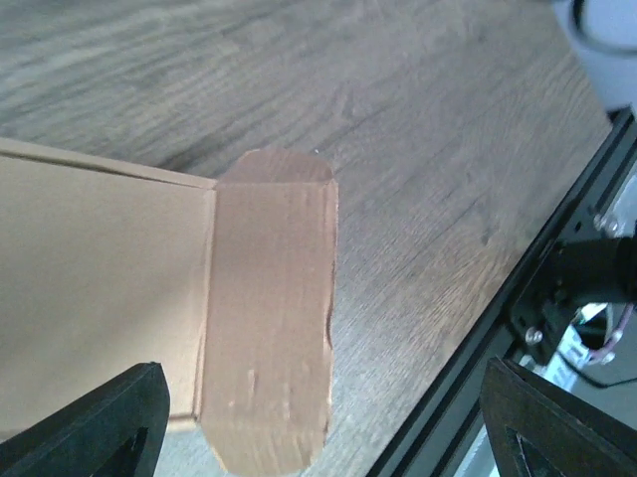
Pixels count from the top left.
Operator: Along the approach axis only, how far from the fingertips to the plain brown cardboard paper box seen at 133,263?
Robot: 2.8 inches.
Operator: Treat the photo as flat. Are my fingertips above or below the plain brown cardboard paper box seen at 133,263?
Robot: Below.
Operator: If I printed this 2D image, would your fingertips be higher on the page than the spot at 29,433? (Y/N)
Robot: Y.
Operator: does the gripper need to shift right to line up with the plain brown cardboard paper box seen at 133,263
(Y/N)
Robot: N
